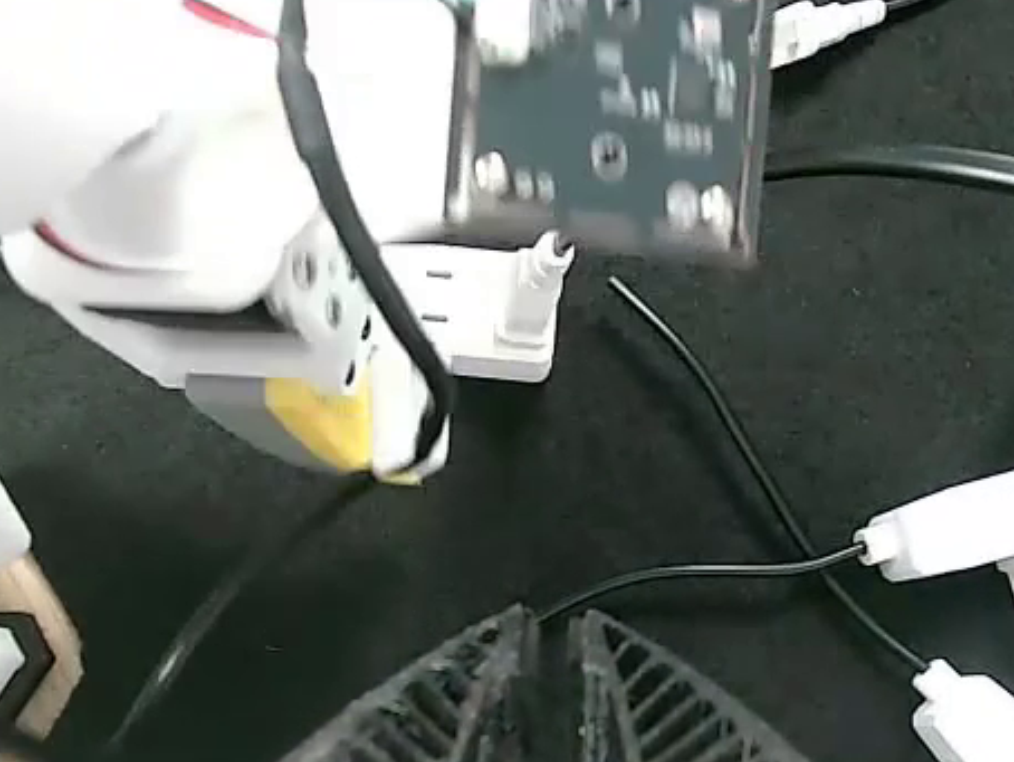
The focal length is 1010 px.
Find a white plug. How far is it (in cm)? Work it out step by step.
Location: (992, 519)
Endpoints: (960, 486), (982, 564)
Apparent span = sqrt((982 - 960)^2 + (564 - 486)^2) = 81 px
Actual span: about 2.1 cm
Depth = focal length * actual span / apparent span = 1010 * 2.1 / 81 = 26.2 cm
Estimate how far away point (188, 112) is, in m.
0.135
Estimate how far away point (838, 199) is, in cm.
30.0
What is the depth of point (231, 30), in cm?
13.9
